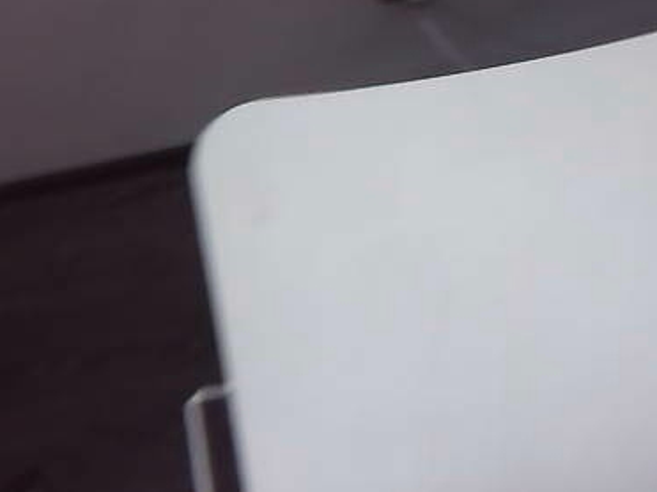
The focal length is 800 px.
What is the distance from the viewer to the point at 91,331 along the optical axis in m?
1.30

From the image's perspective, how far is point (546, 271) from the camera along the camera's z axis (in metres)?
0.49

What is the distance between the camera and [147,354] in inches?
50.09

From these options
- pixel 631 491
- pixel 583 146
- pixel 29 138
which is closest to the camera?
pixel 631 491

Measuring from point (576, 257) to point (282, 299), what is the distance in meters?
0.19

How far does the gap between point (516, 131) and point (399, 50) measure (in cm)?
60.9

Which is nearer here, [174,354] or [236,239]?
[236,239]

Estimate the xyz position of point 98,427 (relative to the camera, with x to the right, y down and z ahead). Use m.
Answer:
(-0.328, 0.259, 1.251)

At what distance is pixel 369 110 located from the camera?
21.59 inches

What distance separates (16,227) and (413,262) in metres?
1.03

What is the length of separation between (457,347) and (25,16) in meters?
0.72

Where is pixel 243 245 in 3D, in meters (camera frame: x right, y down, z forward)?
(-0.054, -0.001, 0.533)

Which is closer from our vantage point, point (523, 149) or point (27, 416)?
point (523, 149)

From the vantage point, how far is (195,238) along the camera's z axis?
131.3 cm

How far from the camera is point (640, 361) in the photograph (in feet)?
1.51

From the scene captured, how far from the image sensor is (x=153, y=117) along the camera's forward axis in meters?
1.21

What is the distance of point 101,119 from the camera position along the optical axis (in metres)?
1.20

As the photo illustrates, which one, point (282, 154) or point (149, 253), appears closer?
point (282, 154)

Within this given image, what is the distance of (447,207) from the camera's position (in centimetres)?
51.4

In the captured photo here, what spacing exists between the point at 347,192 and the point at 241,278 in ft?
0.29

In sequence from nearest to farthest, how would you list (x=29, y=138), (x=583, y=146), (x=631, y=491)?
(x=631, y=491) → (x=583, y=146) → (x=29, y=138)

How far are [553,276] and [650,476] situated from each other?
12.5cm

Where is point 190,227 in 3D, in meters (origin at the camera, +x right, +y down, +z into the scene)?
(-0.217, -0.031, 1.320)
